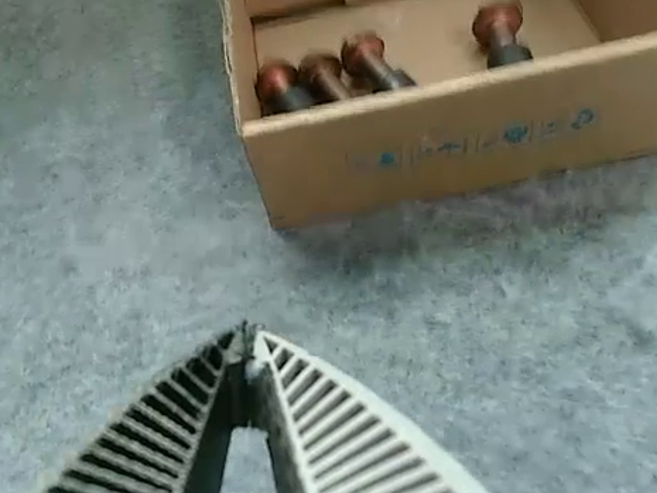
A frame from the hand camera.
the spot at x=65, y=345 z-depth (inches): 8.9
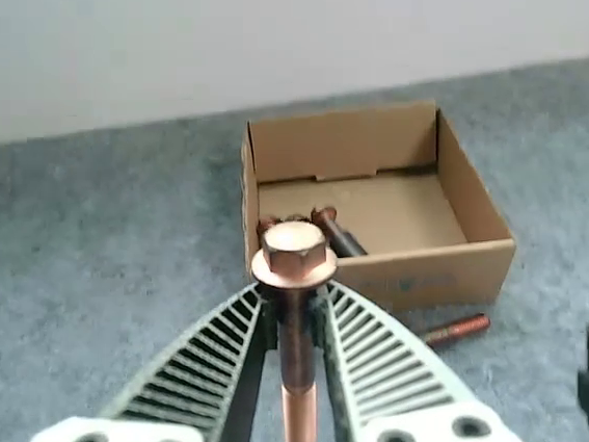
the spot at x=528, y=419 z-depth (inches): 9.5
